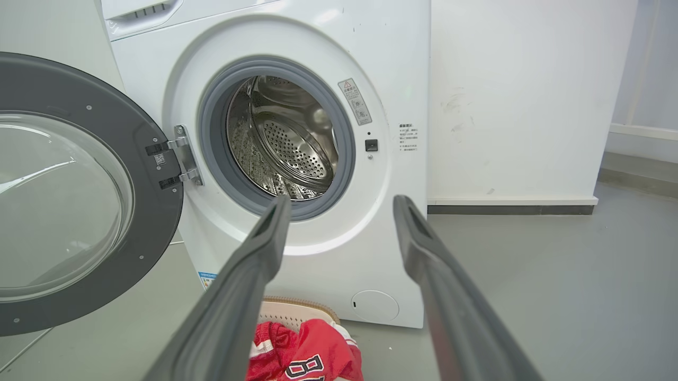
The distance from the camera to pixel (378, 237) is 53.8 centimeters.
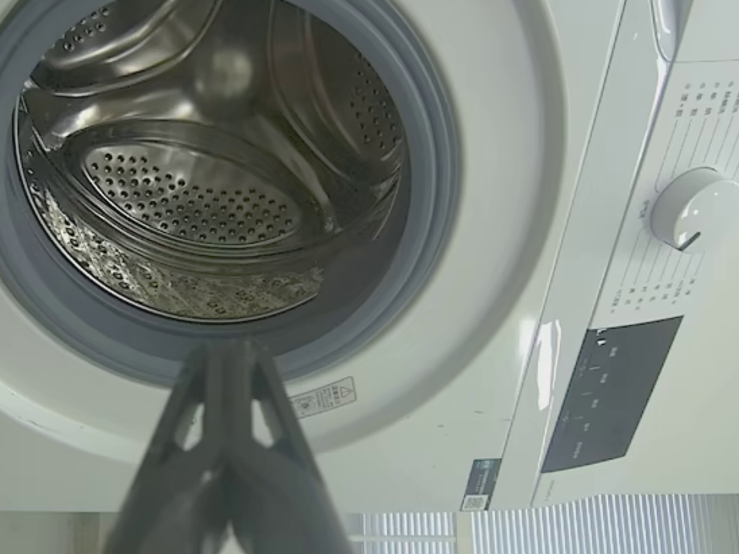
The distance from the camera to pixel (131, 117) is 45.7 centimeters.
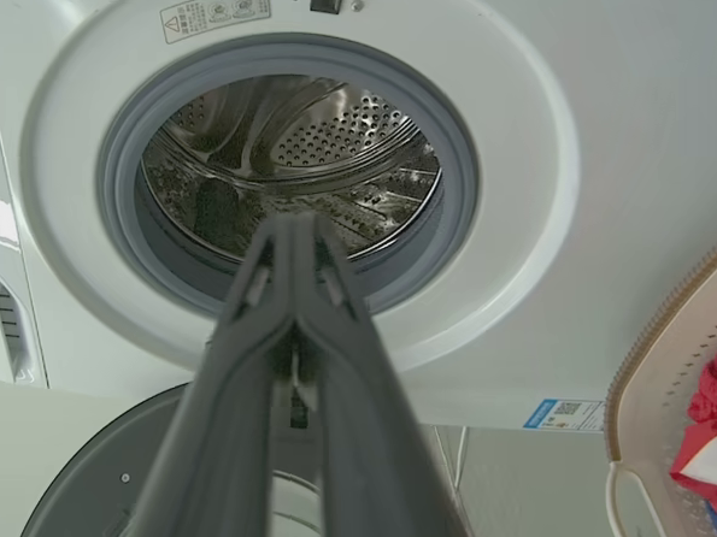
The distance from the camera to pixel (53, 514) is 57.9 centimeters.
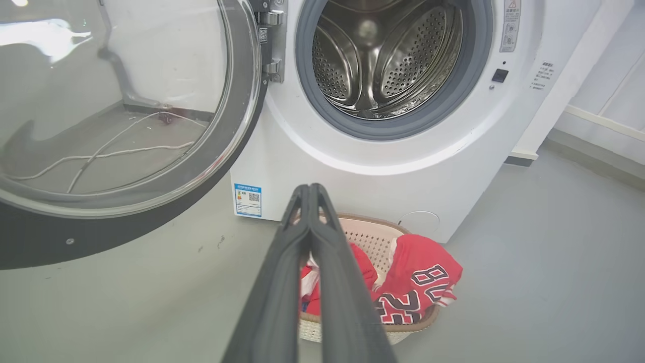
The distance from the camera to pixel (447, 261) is 43.6 centimeters.
